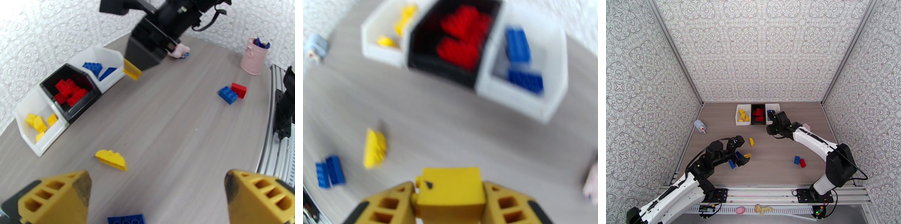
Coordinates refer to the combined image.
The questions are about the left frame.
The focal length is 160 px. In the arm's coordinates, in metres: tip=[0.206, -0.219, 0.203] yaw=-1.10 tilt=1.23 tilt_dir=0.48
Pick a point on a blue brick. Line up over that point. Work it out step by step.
Blue brick: pixel (127, 219)
Going straight down, the gripper lands at: (159, 207)
Gap right in the picture ≈ -0.057 m
Gap up in the picture ≈ -0.026 m
Picture right, in the arm's axes = (cos(yaw), sin(yaw)) = (cos(-1.10), sin(-1.10)) = (0.454, -0.891)
Picture up, in the arm's axes = (-sin(yaw), cos(yaw)) = (0.891, 0.454)
Move = gap right × picture right + gap up × picture up = -0.057 × (0.454, -0.891) + (-0.026) × (0.891, 0.454) = (-0.049, 0.039) m
Goal = tip + move = (0.206, -0.219) + (-0.049, 0.039) = (0.157, -0.180) m
Length of the move = √((-0.049)² + 0.039²) = 0.063 m
Lined up already (within 0.02 m)? 0.063 ≥ 0.02, so no
